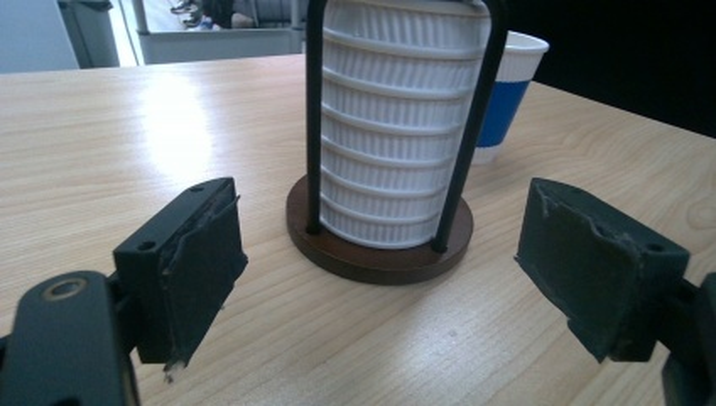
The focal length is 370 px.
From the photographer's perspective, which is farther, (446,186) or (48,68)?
(48,68)

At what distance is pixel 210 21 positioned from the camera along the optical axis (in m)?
2.54

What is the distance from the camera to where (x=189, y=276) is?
0.08m

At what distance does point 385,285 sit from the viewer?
17.6 centimetres

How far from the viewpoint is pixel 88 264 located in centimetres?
17.2

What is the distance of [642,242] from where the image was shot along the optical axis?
6.9 centimetres

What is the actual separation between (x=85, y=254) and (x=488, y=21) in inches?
8.12

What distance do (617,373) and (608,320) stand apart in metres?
0.10

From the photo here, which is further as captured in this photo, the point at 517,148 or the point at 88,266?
the point at 517,148

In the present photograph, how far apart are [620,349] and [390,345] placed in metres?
0.09

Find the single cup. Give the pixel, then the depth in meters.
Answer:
(507, 93), 0.253 meters

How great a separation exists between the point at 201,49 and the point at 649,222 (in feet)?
5.77

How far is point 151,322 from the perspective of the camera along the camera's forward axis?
2.77 inches

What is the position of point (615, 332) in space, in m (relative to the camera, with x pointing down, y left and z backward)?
(0.026, -0.051, -0.072)

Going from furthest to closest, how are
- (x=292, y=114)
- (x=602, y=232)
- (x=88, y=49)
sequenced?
1. (x=88, y=49)
2. (x=292, y=114)
3. (x=602, y=232)

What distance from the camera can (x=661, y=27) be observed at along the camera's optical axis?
1.765 ft

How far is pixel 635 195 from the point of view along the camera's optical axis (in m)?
0.27

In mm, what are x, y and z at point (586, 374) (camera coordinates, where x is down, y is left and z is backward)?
(69, -92, -146)
